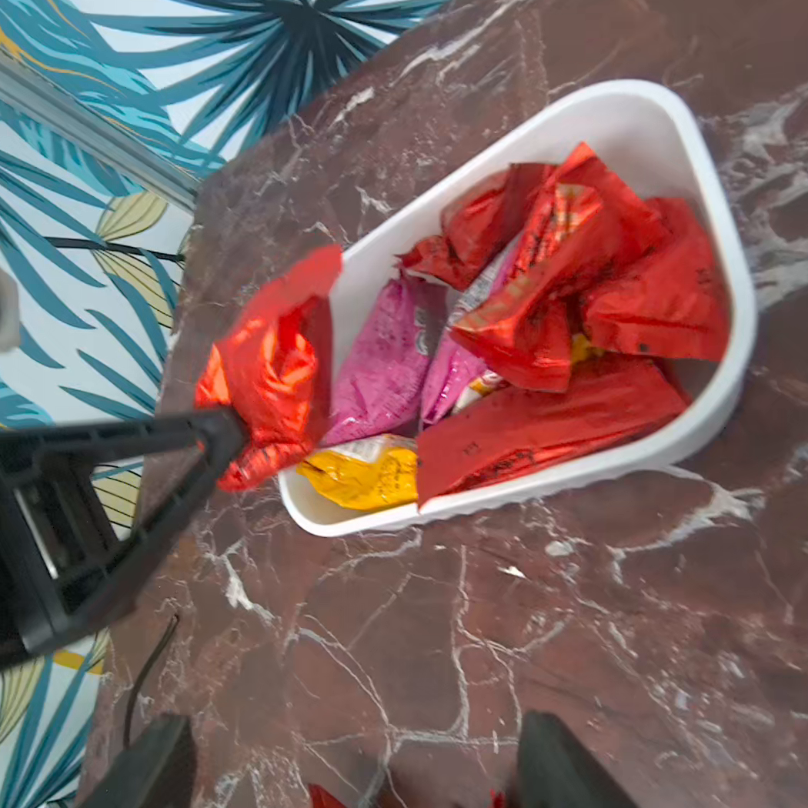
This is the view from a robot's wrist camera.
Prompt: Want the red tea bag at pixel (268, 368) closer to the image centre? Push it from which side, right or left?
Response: left

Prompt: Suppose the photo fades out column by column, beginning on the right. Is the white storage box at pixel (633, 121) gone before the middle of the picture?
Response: yes

